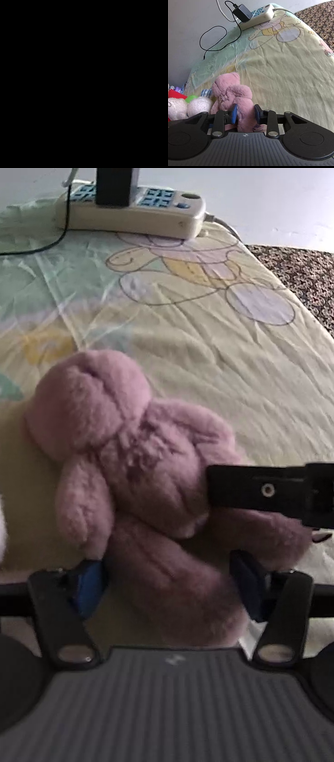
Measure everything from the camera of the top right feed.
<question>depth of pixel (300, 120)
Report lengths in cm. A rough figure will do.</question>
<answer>7</answer>
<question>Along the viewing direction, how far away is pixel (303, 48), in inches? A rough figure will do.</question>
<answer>6</answer>
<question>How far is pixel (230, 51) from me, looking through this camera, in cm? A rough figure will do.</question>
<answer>34</answer>
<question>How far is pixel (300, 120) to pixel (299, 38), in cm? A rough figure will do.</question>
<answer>18</answer>
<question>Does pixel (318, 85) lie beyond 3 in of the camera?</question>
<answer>yes</answer>
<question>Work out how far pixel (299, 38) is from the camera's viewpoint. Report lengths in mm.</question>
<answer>171</answer>
